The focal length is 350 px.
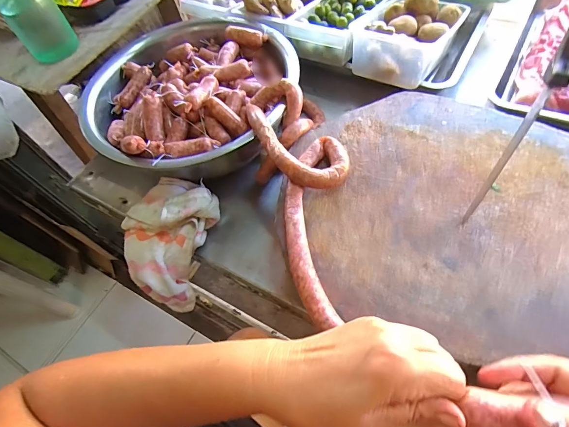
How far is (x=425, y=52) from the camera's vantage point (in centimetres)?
59.7

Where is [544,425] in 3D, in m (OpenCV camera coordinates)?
(0.149, 0.122, 0.197)

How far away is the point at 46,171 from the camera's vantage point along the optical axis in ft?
3.268

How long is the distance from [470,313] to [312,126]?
344 millimetres

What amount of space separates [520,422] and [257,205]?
46.2cm

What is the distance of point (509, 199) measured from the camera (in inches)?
17.46

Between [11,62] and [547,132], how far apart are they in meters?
0.926

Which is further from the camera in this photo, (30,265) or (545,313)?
(30,265)

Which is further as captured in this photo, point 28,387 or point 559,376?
point 28,387

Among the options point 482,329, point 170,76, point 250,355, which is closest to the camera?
point 250,355

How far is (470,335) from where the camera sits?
0.362 m

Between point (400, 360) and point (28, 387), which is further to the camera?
point (28, 387)

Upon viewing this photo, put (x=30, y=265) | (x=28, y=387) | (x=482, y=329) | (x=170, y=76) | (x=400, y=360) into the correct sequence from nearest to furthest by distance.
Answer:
(x=400, y=360) < (x=28, y=387) < (x=482, y=329) < (x=170, y=76) < (x=30, y=265)

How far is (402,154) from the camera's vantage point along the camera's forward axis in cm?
50.3

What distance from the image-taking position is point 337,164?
0.475 m

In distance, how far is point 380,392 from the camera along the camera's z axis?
201mm

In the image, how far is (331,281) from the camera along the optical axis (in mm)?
408

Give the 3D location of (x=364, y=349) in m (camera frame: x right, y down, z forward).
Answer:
(0.050, 0.085, 0.216)

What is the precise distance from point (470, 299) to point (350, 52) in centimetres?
48.0

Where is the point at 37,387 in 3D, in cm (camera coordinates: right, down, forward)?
(-19.3, 13.6, 26.9)

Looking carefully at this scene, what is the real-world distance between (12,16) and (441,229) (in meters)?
0.753

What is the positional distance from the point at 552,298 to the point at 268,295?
0.348m

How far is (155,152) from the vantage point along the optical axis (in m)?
0.537
